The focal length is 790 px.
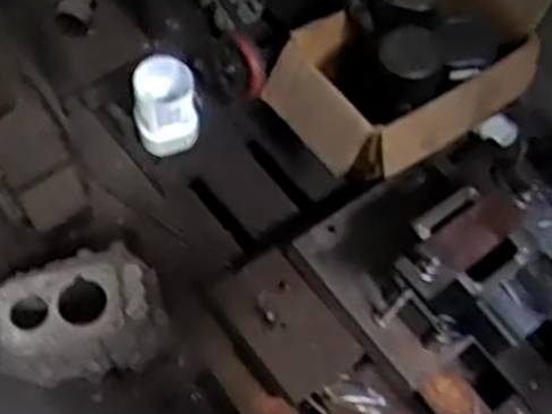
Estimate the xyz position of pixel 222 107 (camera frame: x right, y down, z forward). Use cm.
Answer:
(-10.0, -18.6, 148.2)

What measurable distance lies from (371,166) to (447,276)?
345mm

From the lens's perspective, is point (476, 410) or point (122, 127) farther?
point (122, 127)

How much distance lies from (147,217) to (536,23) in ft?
2.471

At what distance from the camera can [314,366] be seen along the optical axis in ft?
4.279

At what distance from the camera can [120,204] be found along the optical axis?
1409 mm

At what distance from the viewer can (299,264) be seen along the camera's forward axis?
133.1cm

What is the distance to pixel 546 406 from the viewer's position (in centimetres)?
129.9

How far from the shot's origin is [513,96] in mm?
1422

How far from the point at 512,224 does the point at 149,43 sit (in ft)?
2.606

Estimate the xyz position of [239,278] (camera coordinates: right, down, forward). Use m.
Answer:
(-0.061, 0.120, 1.324)

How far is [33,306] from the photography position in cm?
122.3

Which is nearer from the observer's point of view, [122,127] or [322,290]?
[322,290]

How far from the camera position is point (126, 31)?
158.9 centimetres

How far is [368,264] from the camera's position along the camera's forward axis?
128.3 cm

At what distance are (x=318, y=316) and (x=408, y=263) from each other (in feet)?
0.823

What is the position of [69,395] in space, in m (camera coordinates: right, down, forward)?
(-0.361, 0.331, 1.372)

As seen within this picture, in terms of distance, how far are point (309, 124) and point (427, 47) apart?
234 mm

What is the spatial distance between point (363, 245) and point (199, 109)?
1.330 ft

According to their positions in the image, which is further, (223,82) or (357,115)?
(223,82)

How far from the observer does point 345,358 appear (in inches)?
51.90
